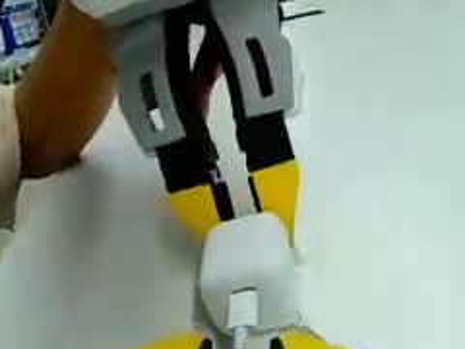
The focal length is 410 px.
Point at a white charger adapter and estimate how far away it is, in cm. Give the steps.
Position in the image: (247, 253)
Endpoints: (200, 272), (297, 272)
Apparent size = 297 - 200 = 97 px
Physical size ≈ 3.7 cm
Distance from the camera = focal length * physical size / apparent size = 410 * 3.7 / 97 = 15.6 cm
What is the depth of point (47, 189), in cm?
35.2
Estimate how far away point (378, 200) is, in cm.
22.3
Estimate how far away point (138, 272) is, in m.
0.211
